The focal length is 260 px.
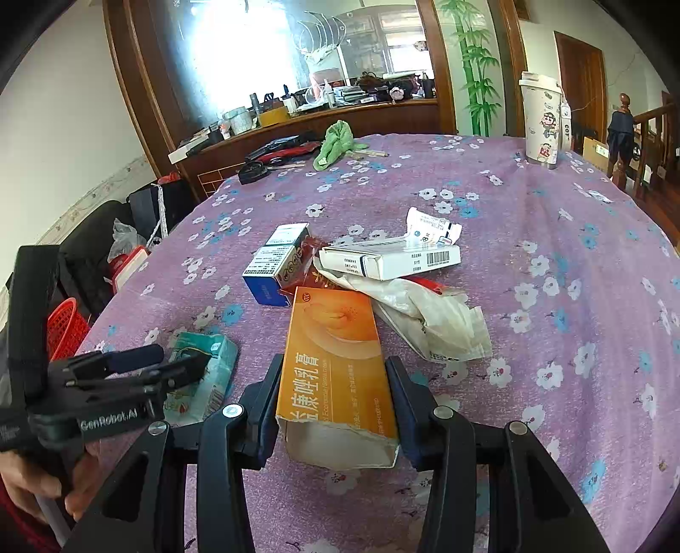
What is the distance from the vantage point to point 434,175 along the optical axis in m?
0.35

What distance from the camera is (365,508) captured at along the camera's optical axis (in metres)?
0.10

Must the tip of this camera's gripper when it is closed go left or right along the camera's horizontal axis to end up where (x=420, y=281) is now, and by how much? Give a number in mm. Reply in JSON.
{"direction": "right", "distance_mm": 51}

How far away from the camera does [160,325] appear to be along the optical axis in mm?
241

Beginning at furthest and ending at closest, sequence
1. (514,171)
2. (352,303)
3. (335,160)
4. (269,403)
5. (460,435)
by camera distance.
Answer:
(335,160)
(514,171)
(352,303)
(269,403)
(460,435)

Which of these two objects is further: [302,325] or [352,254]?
[352,254]

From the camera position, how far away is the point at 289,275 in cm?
20.6

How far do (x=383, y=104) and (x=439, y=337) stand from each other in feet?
2.43

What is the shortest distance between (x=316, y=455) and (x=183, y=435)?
0.159 feet

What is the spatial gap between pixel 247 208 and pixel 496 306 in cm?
39.1

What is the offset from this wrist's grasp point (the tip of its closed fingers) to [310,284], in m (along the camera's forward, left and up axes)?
(0.053, 0.018, 0.043)

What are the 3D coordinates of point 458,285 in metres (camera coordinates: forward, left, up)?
(0.190, -0.097, 0.006)

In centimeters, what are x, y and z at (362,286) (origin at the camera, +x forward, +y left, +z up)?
(15.6, -1.7, 0.5)

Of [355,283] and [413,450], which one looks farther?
[355,283]

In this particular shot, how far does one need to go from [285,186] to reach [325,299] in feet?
1.14

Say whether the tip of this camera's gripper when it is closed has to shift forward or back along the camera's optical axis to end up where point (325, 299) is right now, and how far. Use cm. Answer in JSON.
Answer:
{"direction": "forward", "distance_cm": 2.1}

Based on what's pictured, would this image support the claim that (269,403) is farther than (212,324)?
No

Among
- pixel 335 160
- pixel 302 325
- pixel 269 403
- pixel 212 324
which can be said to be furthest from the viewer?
pixel 335 160

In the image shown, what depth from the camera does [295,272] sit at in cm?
20.6

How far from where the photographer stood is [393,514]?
0.09 m

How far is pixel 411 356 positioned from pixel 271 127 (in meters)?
0.88

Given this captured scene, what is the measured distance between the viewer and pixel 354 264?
156 millimetres

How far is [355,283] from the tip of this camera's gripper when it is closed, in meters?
0.05

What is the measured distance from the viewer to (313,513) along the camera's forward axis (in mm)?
102

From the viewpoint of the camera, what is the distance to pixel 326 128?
0.70m

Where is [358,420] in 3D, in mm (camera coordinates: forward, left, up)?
(85, -8, -45)

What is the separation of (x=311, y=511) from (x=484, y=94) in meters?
1.05
